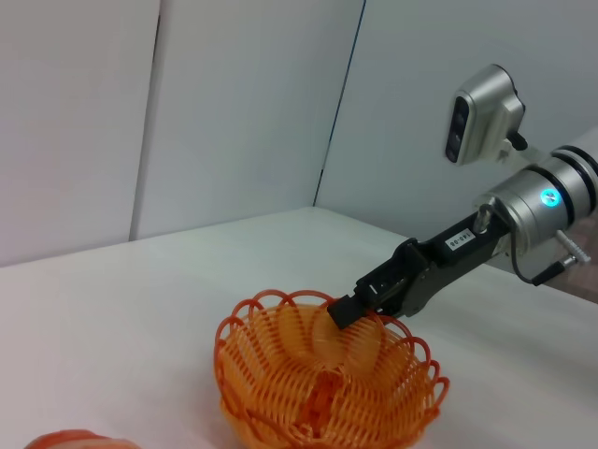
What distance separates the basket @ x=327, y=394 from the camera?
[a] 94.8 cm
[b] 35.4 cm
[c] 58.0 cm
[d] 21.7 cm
b
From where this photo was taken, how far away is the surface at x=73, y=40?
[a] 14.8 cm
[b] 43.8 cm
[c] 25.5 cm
b
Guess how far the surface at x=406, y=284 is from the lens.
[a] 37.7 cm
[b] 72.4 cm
a
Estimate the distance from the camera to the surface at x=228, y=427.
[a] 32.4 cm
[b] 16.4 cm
a
